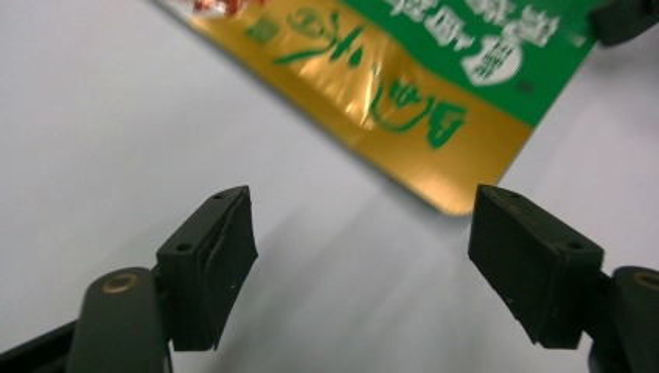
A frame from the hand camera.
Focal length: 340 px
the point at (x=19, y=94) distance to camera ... 14.5 centimetres
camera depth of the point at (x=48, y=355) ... 5.7 centimetres
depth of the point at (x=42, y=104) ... 14.4 centimetres
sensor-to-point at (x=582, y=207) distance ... 14.6 centimetres
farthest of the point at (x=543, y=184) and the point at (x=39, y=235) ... the point at (x=543, y=184)
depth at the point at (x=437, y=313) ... 12.1 centimetres
